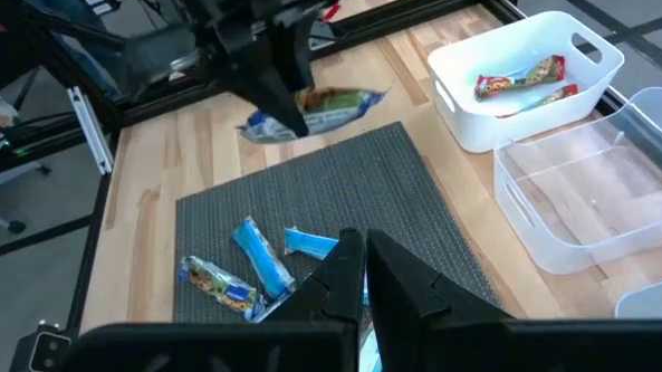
Between point (395, 250) and point (518, 60), the more distant from the lens is point (518, 60).
The camera is separated from point (627, 27) by 1737 millimeters.
Point (195, 227) lies at roughly 511 millimeters from the camera.
